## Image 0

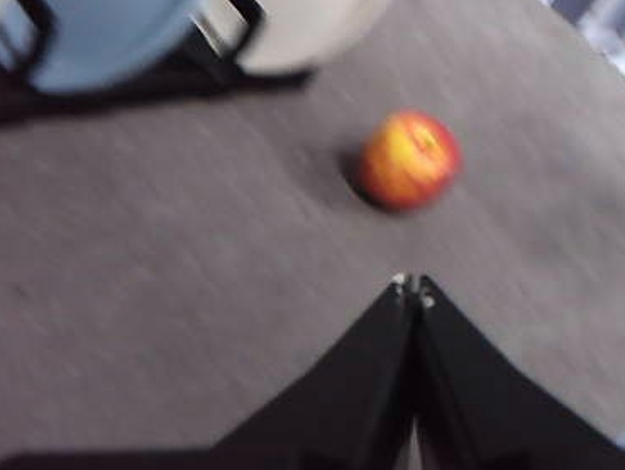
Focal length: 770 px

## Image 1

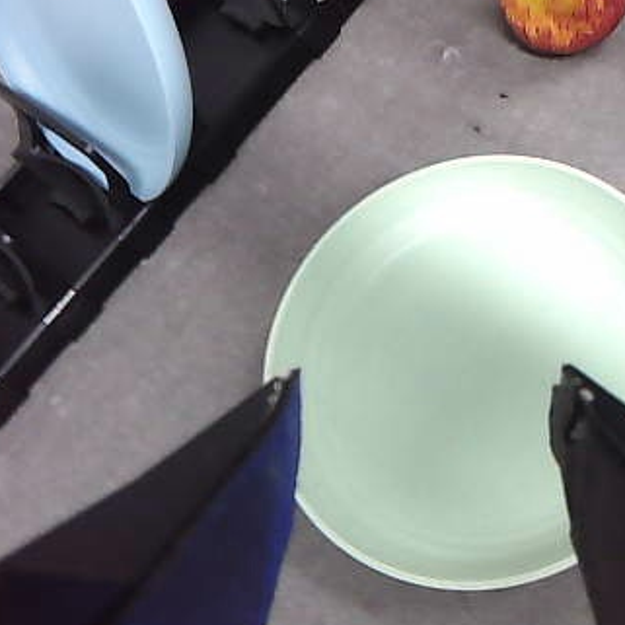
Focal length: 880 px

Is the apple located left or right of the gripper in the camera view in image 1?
Right
